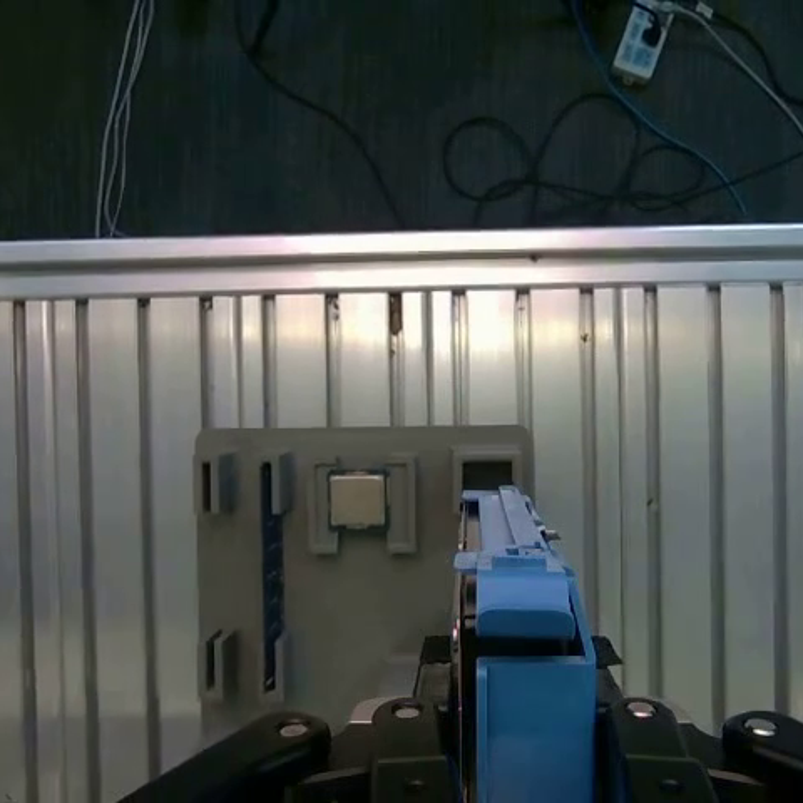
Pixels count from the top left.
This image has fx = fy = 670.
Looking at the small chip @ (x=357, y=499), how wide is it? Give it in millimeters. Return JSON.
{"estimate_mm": 33}

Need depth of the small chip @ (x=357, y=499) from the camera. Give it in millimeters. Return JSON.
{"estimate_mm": 395}

